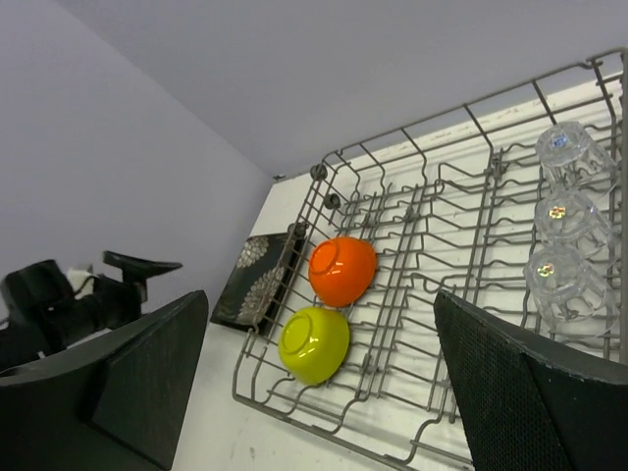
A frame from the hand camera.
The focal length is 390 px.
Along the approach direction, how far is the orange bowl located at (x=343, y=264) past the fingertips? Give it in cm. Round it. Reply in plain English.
The orange bowl located at (x=343, y=264) is 25 centimeters ahead.
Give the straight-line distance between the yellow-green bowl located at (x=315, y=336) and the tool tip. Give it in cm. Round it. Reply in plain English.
It's 38 centimeters.
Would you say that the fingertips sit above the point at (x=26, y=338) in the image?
Yes.
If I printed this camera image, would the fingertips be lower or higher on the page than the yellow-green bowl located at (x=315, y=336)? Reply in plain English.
In the camera image, the fingertips appear higher than the yellow-green bowl located at (x=315, y=336).
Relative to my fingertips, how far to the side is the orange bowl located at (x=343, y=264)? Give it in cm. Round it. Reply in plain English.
3 centimeters right, more or less.
